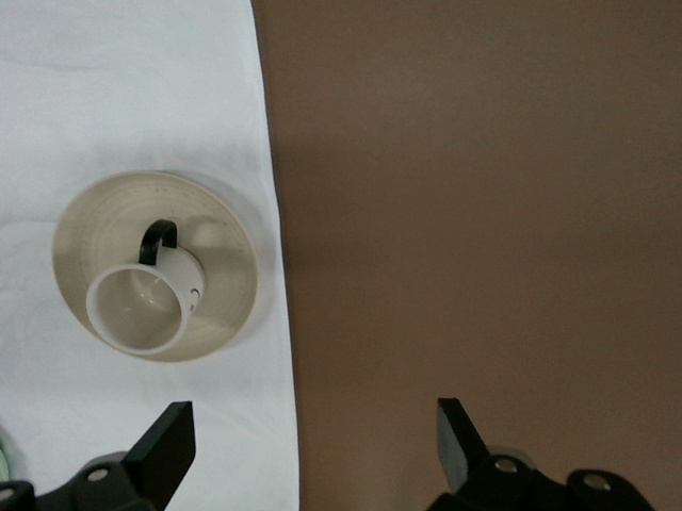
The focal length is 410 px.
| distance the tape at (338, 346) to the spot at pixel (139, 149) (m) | tape not found |
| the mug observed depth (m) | 0.474 |
